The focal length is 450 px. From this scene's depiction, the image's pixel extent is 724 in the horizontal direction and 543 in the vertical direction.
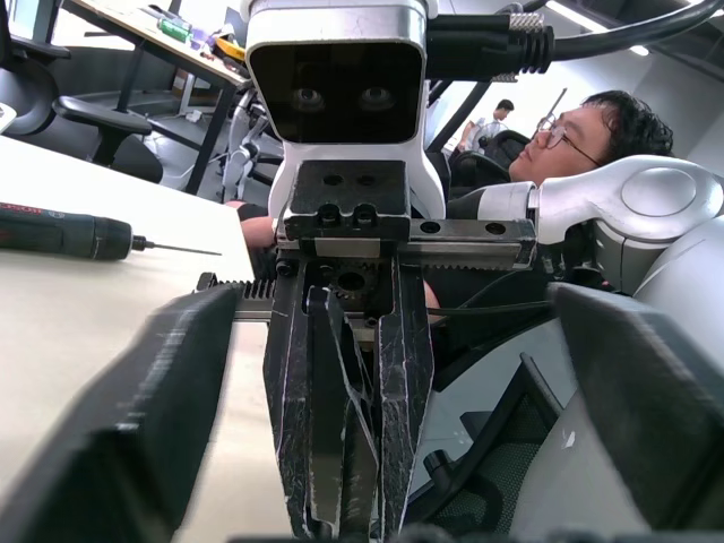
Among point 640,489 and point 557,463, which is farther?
point 557,463

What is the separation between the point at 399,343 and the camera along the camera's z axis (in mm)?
112

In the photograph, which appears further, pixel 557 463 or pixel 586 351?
pixel 557 463

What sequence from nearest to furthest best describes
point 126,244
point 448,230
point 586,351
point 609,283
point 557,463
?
point 586,351 → point 448,230 → point 557,463 → point 609,283 → point 126,244

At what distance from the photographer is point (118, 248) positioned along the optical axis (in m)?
0.421

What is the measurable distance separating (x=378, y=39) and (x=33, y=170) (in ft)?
1.816

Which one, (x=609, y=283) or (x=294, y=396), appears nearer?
(x=294, y=396)

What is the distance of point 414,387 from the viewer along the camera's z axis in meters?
0.103

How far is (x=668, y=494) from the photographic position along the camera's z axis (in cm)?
6.5

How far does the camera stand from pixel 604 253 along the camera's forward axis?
0.931 ft

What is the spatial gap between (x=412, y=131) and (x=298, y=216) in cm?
4.1

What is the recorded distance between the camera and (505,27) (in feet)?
0.370

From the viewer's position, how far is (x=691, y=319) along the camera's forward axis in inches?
8.23

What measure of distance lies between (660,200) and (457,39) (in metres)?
0.212

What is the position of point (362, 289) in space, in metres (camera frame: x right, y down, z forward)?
(0.001, 0.006, 0.147)

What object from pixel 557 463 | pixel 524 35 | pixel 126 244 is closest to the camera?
pixel 524 35

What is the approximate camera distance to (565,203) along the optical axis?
293 mm

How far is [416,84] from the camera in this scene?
11.0cm

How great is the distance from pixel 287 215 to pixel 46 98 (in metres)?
1.450

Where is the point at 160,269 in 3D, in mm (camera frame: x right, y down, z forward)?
(-203, -2, 452)

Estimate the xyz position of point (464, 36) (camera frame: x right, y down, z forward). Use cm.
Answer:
(2.7, -6.0, 11.3)

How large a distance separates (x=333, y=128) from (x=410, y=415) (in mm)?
81

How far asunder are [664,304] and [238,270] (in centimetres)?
42.4
